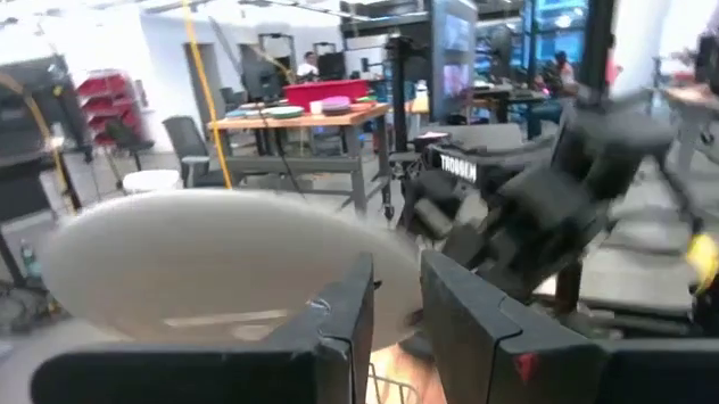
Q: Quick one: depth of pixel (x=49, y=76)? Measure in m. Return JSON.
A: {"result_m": 2.40}
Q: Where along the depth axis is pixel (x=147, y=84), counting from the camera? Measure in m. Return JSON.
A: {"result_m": 5.33}
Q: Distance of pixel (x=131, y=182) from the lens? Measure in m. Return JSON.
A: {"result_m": 3.11}
